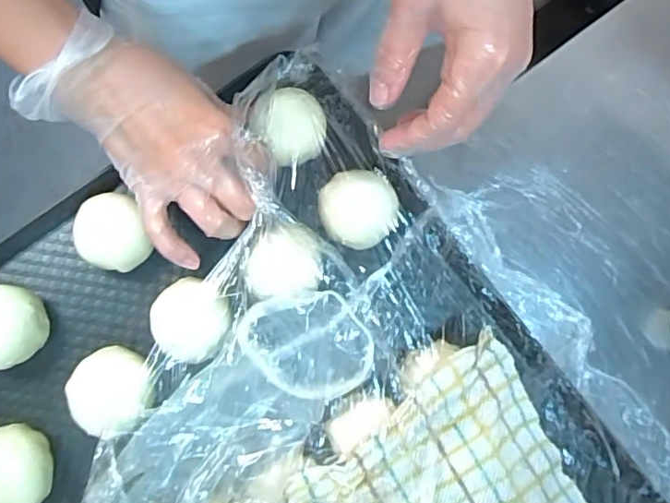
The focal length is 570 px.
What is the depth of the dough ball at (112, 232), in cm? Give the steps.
Opposite edges: (113, 191), (113, 271)
Physical span ≈ 5.1 cm
Apparent span = 271 - 191 = 80 px
Distance from the camera = focal length * physical span / apparent span = 570 * 5.1 / 80 = 36.3 cm
